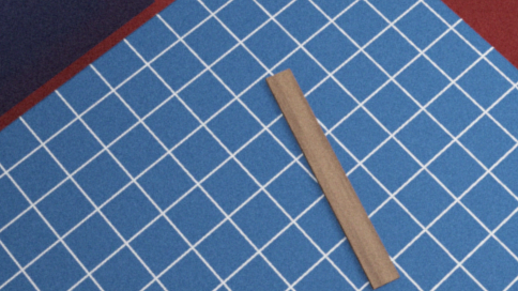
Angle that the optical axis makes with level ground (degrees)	70 degrees
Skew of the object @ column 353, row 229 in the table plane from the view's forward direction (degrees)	28 degrees
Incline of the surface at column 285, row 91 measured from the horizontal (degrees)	0 degrees
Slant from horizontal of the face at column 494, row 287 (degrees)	0 degrees
